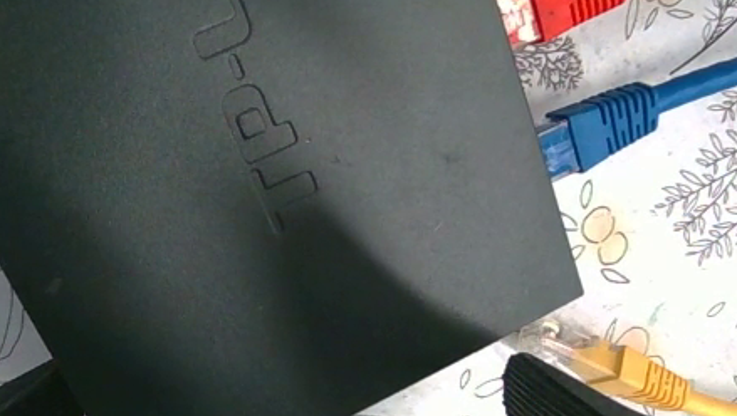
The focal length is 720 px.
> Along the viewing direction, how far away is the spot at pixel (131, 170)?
Roughly 119 mm.
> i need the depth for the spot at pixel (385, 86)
Roughly 132 mm.
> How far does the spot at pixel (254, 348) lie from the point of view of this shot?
Roughly 130 mm.
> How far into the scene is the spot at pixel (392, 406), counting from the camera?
Roughly 173 mm.
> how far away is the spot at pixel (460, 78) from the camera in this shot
Roughly 137 mm.
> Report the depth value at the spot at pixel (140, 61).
Roughly 117 mm.
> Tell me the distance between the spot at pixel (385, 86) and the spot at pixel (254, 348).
Roughly 53 mm.
